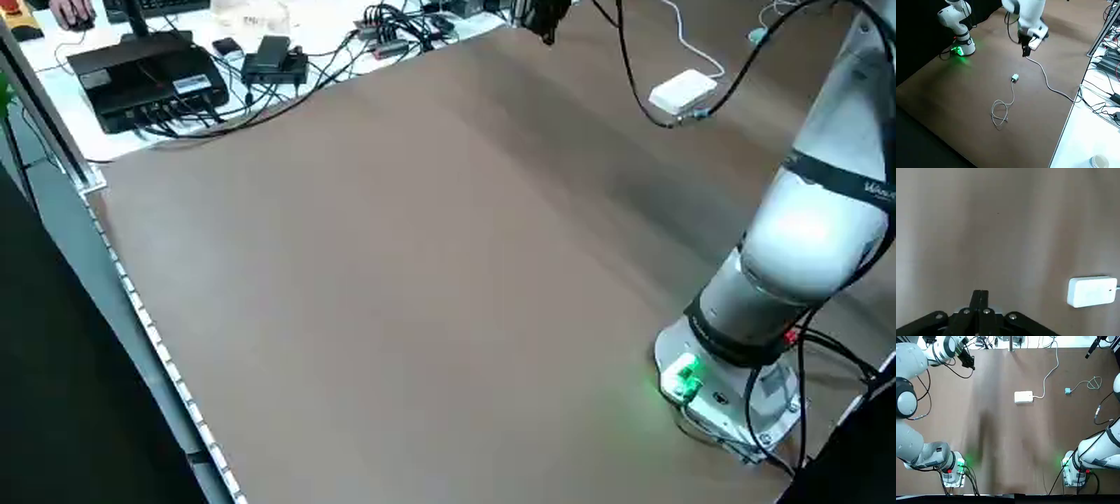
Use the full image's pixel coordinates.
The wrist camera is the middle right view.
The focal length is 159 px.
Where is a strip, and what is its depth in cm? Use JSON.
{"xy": [1092, 291], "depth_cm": 49.9}
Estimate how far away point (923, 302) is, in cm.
35.9
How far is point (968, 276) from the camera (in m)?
0.387
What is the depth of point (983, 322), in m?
0.099
